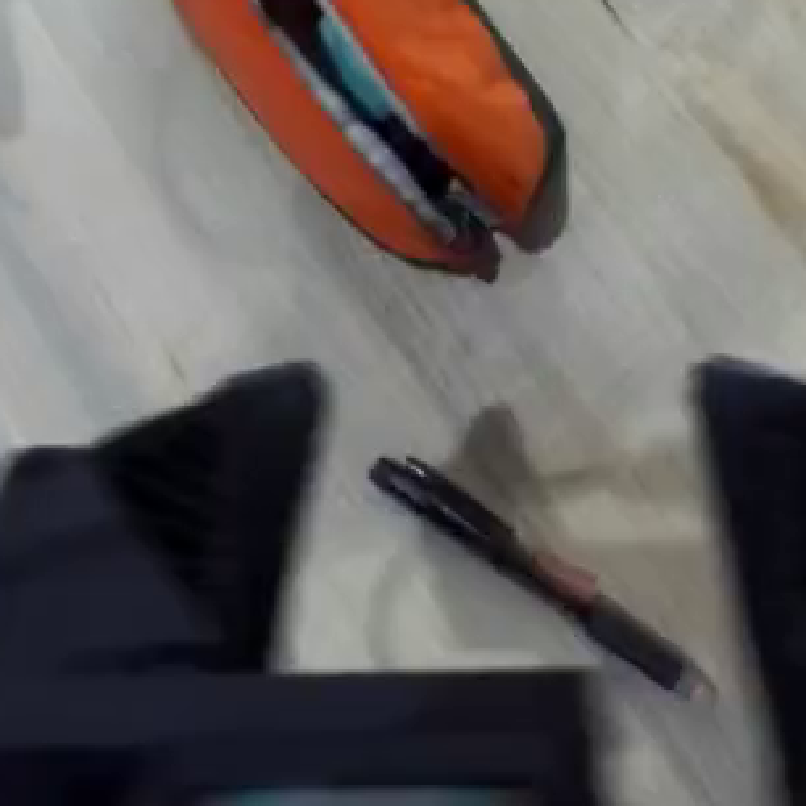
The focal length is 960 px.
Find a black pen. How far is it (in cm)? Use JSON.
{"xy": [404, 478], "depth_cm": 34.2}
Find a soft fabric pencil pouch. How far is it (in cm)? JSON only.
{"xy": [335, 17], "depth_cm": 27.4}
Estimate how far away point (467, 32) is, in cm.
31.7
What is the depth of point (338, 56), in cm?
28.5
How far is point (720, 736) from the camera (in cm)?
32.6
